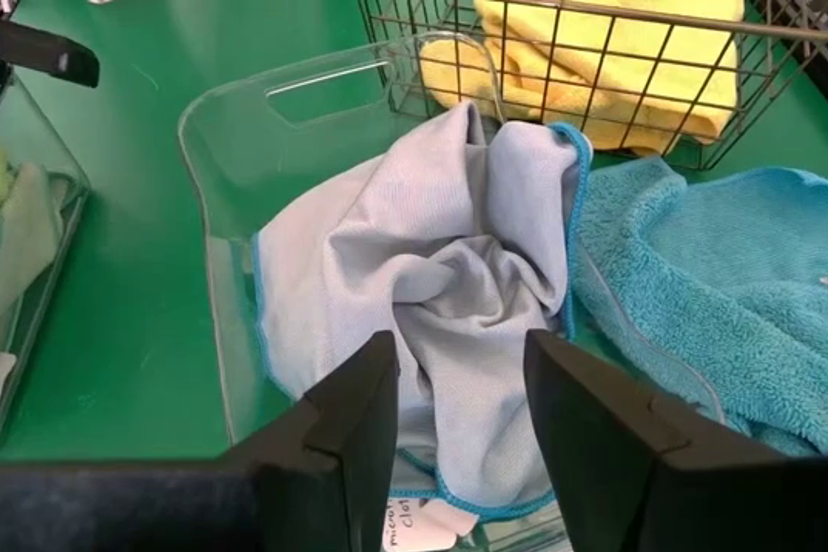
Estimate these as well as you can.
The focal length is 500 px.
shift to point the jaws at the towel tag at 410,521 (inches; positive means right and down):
(-0.4, 5.6)
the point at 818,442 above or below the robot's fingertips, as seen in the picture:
below
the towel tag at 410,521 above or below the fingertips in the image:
below
